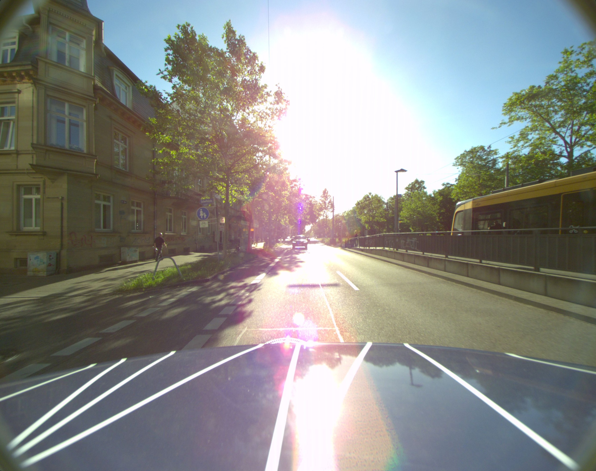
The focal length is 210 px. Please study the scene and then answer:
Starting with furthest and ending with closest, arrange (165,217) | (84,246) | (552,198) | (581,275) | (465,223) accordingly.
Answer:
(165,217), (465,223), (84,246), (552,198), (581,275)

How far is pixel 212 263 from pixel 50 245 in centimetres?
635

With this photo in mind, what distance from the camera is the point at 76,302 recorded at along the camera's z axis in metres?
5.89

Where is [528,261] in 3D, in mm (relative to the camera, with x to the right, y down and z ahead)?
(5244, 541, 4785)

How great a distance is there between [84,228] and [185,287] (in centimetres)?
684

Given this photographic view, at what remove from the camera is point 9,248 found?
349 inches

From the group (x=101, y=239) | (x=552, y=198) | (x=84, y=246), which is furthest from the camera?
(x=101, y=239)

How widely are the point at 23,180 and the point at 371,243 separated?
18.4 metres

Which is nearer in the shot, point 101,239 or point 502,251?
point 502,251

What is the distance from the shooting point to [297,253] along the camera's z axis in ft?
62.6

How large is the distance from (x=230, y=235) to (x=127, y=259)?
60.2ft

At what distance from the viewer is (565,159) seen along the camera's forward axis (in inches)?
860

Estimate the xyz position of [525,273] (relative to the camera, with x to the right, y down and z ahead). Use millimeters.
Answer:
(5401, 858, 5003)

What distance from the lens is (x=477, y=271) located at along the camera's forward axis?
5970 mm

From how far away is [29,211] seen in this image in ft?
30.7

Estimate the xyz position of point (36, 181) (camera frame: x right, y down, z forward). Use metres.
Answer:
(-11.00, -2.37, 8.76)

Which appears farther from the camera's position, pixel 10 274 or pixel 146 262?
pixel 146 262

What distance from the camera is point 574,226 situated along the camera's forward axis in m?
6.85

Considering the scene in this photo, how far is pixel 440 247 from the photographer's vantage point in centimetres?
784

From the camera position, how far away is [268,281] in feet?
26.0

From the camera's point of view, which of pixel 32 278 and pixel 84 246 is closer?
pixel 32 278

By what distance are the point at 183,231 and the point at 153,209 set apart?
3.65 metres

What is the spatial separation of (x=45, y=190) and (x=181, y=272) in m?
6.75
